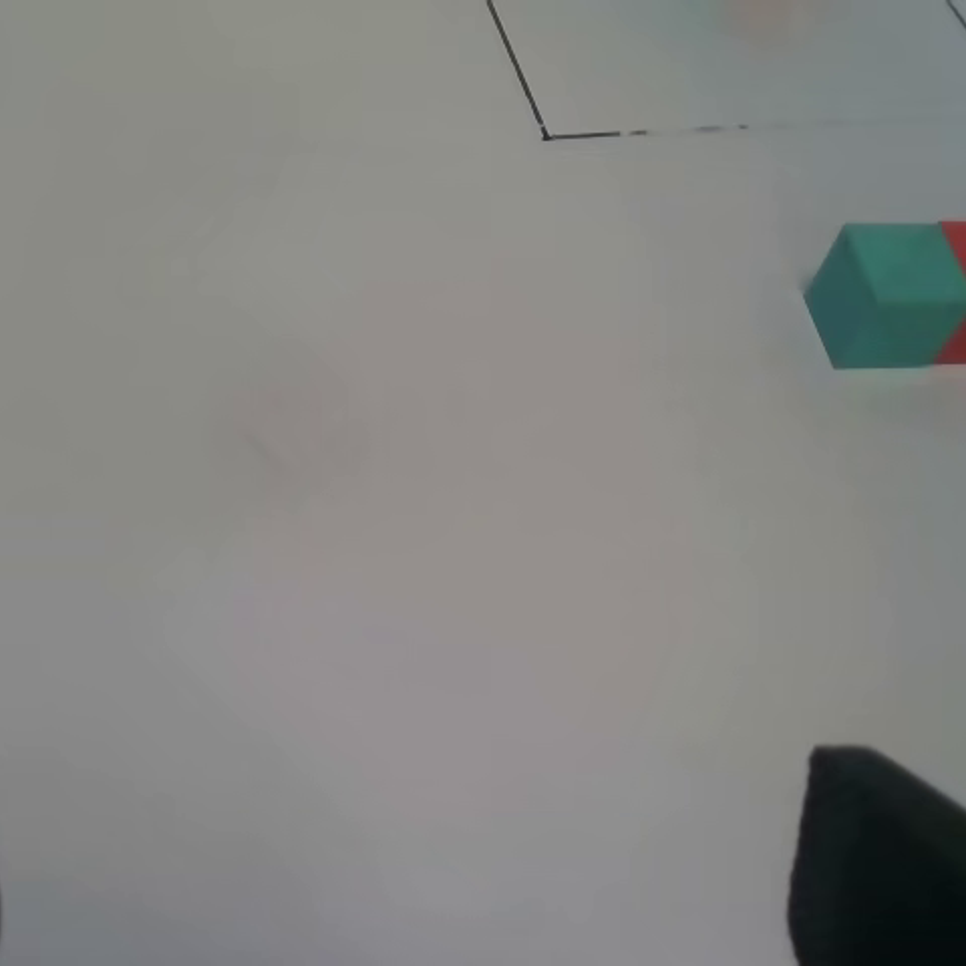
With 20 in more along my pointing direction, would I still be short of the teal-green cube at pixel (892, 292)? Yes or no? no
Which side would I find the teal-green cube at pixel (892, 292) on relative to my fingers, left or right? right
